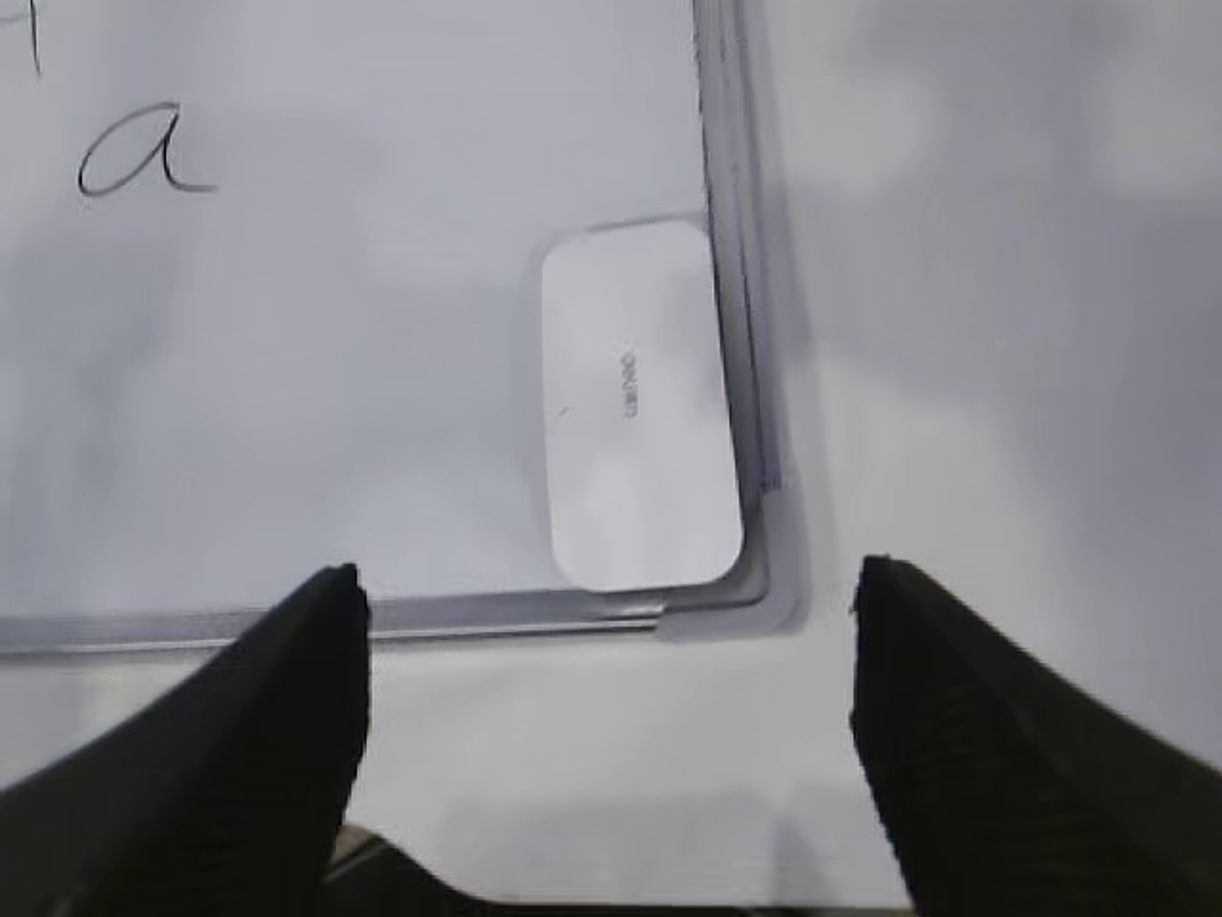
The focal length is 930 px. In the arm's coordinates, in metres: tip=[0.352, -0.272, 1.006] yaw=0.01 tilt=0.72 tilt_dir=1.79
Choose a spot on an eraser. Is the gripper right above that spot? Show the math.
Eraser: at (636, 404)
Going straight down, the gripper lands at: (706, 664)
Error right in the picture ≈ -0.017 m
Error up in the picture ≈ 0.082 m
Picture right, in the arm's axes = (cos(yaw), sin(yaw)) = (cos(0.01), sin(0.01)) = (1.000, 0.010)
Picture up, in the arm's axes = (-sin(yaw), cos(yaw)) = (-0.010, 1.000)
Move = error right × picture right + error up × picture up = -0.017 × (1.000, 0.010) + 0.082 × (-0.010, 1.000) = (-0.018, 0.082) m
New position = tip + move = (0.352, -0.272) + (-0.018, 0.082) = (0.334, -0.190) m
Distance to move = √((-0.018)² + 0.082²) = 0.084 m
Lined up (within 0.02 m)? 0.084 ≥ 0.02, so no
